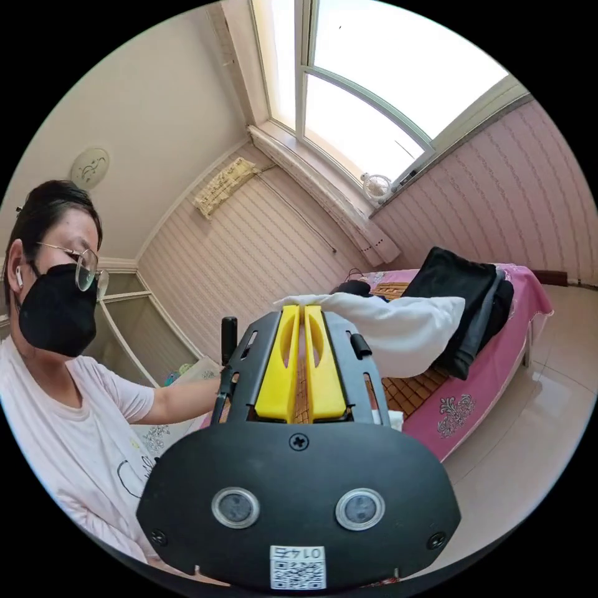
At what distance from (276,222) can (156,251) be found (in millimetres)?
2008

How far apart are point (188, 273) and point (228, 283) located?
0.682 meters

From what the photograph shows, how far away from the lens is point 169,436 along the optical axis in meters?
1.074

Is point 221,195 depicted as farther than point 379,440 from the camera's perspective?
Yes

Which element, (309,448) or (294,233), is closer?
(309,448)

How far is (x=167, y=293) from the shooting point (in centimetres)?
222.8

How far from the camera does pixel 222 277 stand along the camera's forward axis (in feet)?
7.291

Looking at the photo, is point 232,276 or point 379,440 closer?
point 379,440

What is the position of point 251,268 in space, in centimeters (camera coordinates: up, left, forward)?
(47.4, 62.6, 221.3)

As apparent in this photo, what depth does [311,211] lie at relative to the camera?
210.5cm

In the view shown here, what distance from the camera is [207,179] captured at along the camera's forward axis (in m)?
1.982

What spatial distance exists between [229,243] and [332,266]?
4.713 feet

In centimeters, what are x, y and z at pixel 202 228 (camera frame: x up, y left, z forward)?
(110.0, 140.3, 213.5)

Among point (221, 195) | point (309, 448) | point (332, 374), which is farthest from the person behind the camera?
point (221, 195)

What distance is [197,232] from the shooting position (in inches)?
84.32

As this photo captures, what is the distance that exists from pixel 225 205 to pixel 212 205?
0.619ft

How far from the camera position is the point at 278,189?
2056 millimetres

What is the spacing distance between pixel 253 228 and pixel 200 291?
115.9 cm

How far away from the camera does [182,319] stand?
7.486ft

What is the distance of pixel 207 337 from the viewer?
7.606ft

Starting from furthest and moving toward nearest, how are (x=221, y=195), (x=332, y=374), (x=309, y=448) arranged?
(x=221, y=195) → (x=332, y=374) → (x=309, y=448)

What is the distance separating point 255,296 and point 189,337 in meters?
1.255

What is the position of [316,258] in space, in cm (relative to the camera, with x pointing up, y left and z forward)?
(59.5, -21.9, 219.8)
